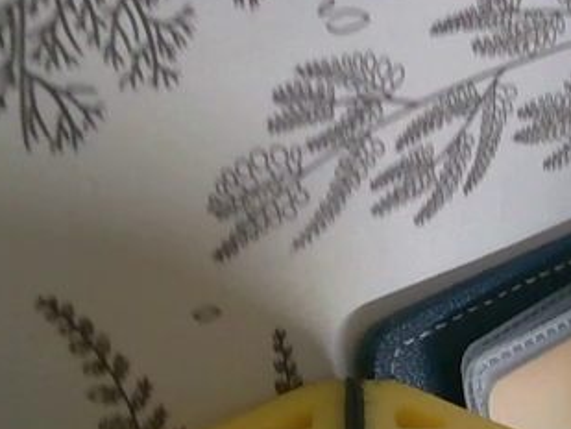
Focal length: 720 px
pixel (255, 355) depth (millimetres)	91
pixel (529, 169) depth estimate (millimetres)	107
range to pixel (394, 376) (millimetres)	95
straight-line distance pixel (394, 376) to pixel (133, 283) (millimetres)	36
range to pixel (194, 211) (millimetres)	84
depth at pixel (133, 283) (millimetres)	82
